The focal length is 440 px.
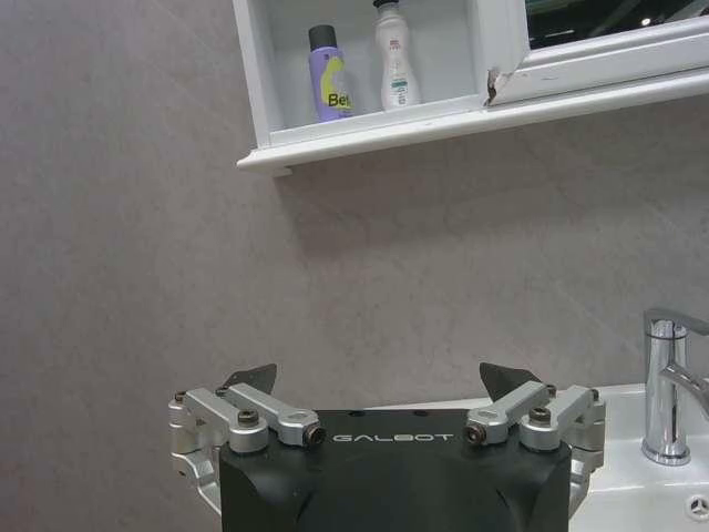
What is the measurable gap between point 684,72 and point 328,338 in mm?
536

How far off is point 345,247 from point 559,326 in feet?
1.064

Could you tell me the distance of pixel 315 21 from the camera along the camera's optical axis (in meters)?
0.596

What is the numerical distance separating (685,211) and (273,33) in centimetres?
60.6

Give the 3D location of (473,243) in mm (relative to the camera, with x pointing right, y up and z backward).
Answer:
(164, 40, -609)

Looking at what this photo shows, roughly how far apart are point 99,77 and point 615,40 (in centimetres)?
69.6

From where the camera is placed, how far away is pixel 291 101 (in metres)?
0.614

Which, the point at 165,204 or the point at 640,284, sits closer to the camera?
the point at 640,284

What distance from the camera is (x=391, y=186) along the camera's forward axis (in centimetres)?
61.3

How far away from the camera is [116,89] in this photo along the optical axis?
65.3cm

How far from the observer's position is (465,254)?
24.10 inches

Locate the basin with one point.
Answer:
(665,500)

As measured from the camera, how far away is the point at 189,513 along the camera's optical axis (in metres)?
0.740

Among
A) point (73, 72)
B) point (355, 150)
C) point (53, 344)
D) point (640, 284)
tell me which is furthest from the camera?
point (53, 344)

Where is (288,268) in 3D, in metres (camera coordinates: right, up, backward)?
(-0.102, 0.005, -0.652)

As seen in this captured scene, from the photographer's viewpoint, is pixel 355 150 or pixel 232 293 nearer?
pixel 355 150

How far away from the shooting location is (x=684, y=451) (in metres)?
0.534

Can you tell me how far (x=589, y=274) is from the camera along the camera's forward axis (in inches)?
23.35
